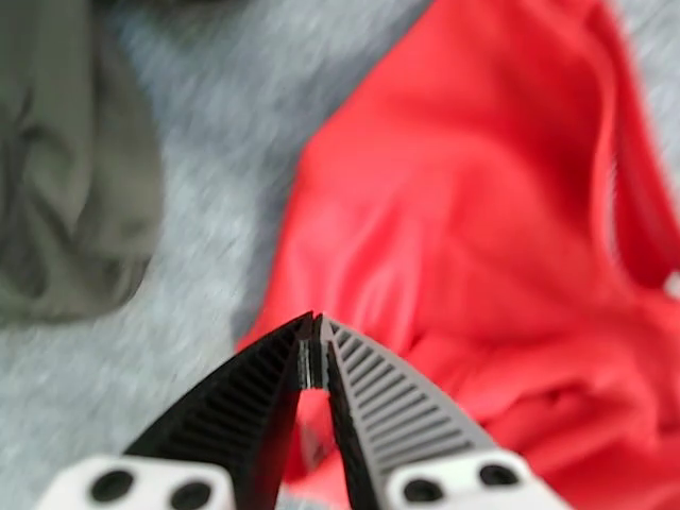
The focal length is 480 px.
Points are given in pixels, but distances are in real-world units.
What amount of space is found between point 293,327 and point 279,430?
27mm

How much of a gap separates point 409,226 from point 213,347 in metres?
0.086

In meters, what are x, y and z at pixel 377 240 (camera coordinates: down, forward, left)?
(-0.005, 0.145, -0.011)

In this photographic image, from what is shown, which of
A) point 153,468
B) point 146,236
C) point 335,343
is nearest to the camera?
point 153,468

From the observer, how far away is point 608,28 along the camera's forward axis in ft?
0.412

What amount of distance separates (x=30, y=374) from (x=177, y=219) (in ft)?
0.298

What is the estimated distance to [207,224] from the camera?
0.157 m

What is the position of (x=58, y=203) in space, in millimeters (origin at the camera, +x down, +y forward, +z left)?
(-15, 137, 80)

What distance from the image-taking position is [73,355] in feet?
0.589

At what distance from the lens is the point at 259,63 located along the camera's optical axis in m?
0.138

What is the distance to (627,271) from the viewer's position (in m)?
0.143

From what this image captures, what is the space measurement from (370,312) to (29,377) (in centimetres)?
13.6

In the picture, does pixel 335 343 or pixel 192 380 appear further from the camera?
pixel 192 380

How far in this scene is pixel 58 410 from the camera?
0.626ft

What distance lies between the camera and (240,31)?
0.441 ft

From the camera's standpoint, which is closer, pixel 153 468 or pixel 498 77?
pixel 153 468

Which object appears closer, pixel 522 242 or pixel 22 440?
pixel 522 242

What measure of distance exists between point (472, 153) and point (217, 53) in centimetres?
7.7

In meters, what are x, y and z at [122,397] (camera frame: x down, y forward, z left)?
(0.055, 0.187, 0.084)

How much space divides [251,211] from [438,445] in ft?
0.324

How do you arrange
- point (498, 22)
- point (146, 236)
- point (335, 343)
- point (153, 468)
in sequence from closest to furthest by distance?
point (153, 468), point (335, 343), point (498, 22), point (146, 236)

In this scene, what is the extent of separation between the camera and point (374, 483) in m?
0.073

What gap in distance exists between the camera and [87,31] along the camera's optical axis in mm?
123
